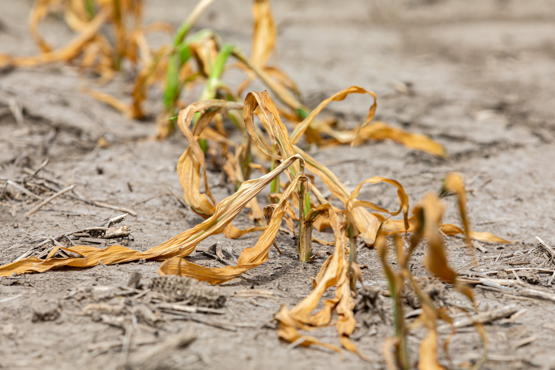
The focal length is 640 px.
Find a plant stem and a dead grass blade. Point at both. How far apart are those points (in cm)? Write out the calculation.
Plant stem: pixel (304, 225), depth: about 59.4 cm
Dead grass blade: pixel (332, 305), depth: about 51.9 cm
Difference in the image plane: about 6.3 cm
Depth difference = 59.4 - 51.9 = 7.5 cm
Distance = sqrt(difference in the image plane^2 + depth difference^2) = sqrt(6.3^2 + 7.5^2) = 9.8 cm
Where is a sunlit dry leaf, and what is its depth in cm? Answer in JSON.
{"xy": [244, 256], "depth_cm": 56.2}
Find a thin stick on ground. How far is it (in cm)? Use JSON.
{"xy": [49, 200], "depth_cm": 68.1}
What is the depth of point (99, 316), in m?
0.50
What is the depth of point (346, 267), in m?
0.53
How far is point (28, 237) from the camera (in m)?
0.63
